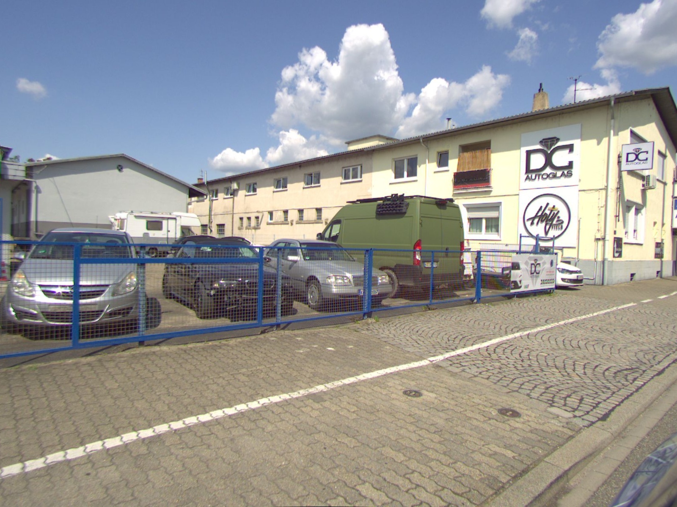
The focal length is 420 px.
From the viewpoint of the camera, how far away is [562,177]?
727 inches

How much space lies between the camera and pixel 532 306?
10127 millimetres

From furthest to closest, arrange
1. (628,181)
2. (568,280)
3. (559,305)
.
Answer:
(628,181)
(568,280)
(559,305)

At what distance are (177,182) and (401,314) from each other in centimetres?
3002

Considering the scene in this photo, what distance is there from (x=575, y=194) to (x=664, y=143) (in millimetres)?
8020

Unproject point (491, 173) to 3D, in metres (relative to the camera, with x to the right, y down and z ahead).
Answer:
(7.41, -3.78, 20.64)

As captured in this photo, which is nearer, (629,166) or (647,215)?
(629,166)

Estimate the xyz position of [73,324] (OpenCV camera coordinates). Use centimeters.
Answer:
(-338, 87, 524)

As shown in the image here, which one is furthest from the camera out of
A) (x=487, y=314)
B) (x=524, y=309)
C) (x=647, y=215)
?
(x=647, y=215)

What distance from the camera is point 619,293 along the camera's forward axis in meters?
14.2

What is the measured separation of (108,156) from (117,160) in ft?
2.74

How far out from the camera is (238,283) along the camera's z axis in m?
7.04

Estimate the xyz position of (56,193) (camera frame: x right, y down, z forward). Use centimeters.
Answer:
(-1947, -399, 2820)

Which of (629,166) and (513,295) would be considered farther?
(629,166)

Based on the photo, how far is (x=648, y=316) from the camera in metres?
9.37

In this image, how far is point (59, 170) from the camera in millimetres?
28290

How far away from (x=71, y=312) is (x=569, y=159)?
1916 centimetres

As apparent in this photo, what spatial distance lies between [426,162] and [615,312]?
50.5 feet

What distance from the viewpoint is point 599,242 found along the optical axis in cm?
1748

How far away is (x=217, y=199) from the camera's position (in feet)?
140

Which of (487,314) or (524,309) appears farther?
(524,309)

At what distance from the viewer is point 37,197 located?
2750 centimetres

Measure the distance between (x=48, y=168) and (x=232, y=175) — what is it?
48.7ft
